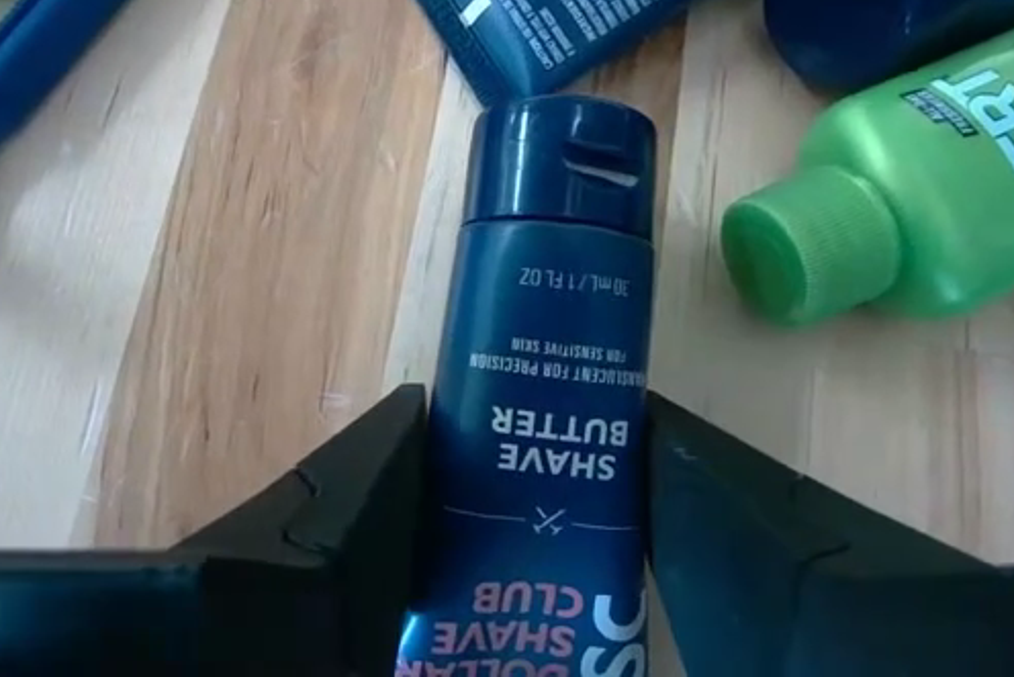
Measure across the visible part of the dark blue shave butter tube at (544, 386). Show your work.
True size ≈ 2.8 cm
Edge pixels: (433, 384), (646, 388)
Size in pixels = √((646 - 433)² + (388 - 384)²) = 213 px
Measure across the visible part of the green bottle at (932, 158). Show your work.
True size ≈ 3.5 cm
Edge pixels: (898, 76), (990, 299)
Size in pixels = √((990 - 898)² + (299 - 76)²) = 241 px
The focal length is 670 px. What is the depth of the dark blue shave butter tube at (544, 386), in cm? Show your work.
Depth = focal length · true size / size in pixels = 670 · 2.8 / 213 = 8.8 cm
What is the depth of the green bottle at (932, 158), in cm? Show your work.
Depth = focal length · true size / size in pixels = 670 · 3.5 / 241 = 9.7 cm
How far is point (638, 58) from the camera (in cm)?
11.6
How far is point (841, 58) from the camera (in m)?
0.106
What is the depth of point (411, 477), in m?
0.089
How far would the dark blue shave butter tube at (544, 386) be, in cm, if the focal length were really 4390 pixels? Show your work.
Depth = focal length · true size / size in pixels = 4390 · 2.8 / 213 = 57.7 cm
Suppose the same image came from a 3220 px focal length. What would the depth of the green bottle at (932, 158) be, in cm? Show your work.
Depth = focal length · true size / size in pixels = 3220 · 3.5 / 241 = 46.8 cm
